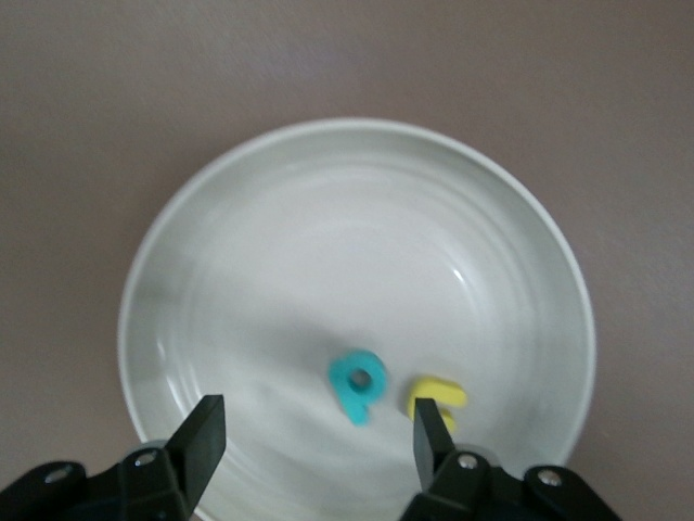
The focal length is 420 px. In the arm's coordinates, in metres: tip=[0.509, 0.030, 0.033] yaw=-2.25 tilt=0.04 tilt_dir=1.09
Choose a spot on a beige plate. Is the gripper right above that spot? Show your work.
Beige plate: pixel (216, 250)
Where the gripper would land: (327, 384)
Gap right in the picture ~ -0.049 m
Gap up in the picture ~ 0.062 m
Picture right, in the arm's axes = (cos(yaw), sin(yaw)) = (cos(-2.25), sin(-2.25)) = (-0.628, -0.778)
Picture up, in the arm's axes = (-sin(yaw), cos(yaw)) = (0.778, -0.628)
Move = gap right * picture right + gap up * picture up = -0.049 * (-0.628, -0.778) + 0.062 * (0.778, -0.628) = (0.079, -0.001) m
Goal = tip + move = (0.509, 0.030) + (0.079, -0.001) = (0.588, 0.029) m
Distance to move = sqrt(0.079**2 + (-0.001)**2) = 0.079 m
Lined up (within 0.02 m)? 0.079 >= 0.02, so no
